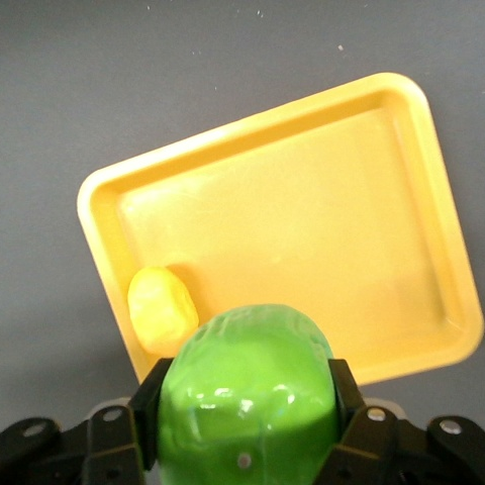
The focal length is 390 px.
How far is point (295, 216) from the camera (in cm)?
37.0
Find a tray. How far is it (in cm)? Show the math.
Position in the image: (311, 204)
Edges: (115, 318), (454, 205)
Size in pixels = sqrt((454 - 115)^2 + (318 - 205)^2) = 357 px
Physical size ≈ 32.6 cm
Depth = focal length * physical size / size in pixels = 390 * 32.6 / 357 = 35.6 cm
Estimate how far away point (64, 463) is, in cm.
10.2
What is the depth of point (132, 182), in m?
0.37
